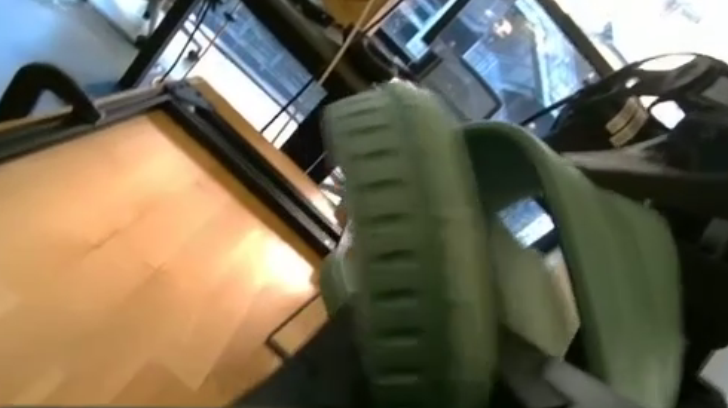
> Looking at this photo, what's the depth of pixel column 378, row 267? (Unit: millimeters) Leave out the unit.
78
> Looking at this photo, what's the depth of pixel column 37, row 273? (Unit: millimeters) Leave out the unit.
348
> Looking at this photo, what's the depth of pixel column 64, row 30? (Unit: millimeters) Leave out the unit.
1978
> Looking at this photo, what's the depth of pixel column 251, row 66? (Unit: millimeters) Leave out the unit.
2406
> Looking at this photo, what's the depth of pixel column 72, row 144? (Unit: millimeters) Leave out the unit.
457
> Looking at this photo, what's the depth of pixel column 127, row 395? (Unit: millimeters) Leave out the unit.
337
